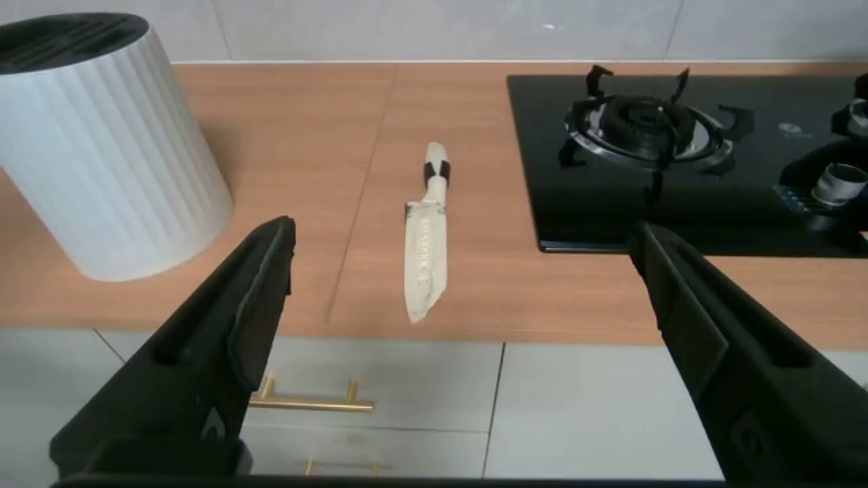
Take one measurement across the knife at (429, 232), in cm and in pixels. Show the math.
Physical span ≈ 4.3 cm
Edge pixels: (404, 232), (446, 233)
Span in the image = √((446 − 404)² + (233 − 232)²) = 42 px
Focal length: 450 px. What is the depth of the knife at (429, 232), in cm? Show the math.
Depth = focal length × physical span / span in the image = 450 × 4.3 / 42 = 46.1 cm
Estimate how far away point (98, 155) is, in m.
0.34
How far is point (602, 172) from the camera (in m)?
0.54
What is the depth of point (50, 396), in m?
0.54
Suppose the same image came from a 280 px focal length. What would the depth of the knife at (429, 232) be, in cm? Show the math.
Depth = focal length × physical span / span in the image = 280 × 4.3 / 42 = 28.7 cm
